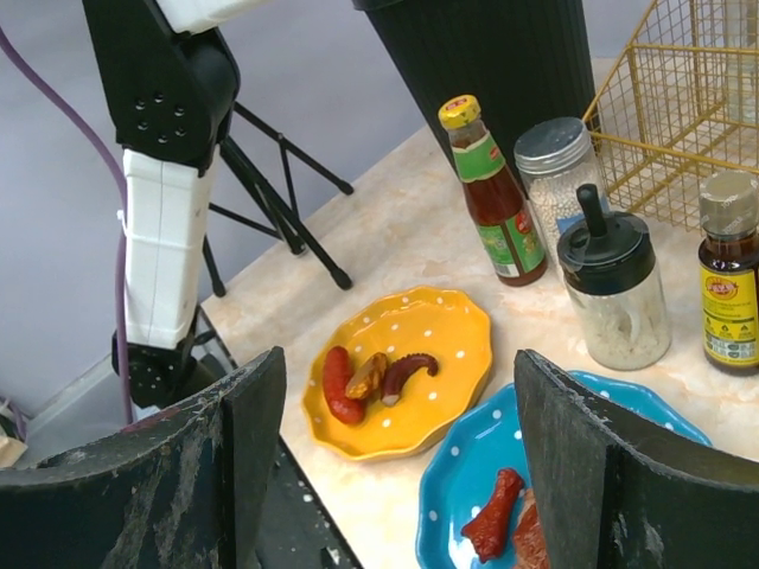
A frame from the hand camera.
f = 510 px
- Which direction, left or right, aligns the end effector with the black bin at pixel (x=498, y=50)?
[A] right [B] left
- A
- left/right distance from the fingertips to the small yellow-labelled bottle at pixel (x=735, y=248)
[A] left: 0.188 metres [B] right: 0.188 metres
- B
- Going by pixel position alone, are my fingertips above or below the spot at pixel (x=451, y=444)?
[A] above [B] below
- A
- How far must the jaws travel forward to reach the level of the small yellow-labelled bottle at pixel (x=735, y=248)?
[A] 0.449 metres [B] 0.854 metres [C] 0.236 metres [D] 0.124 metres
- D
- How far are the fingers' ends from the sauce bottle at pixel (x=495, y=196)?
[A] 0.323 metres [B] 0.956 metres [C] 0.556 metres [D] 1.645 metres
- A
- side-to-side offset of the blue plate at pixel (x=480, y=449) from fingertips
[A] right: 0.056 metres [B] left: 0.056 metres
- A
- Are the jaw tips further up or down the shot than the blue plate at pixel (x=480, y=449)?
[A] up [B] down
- A
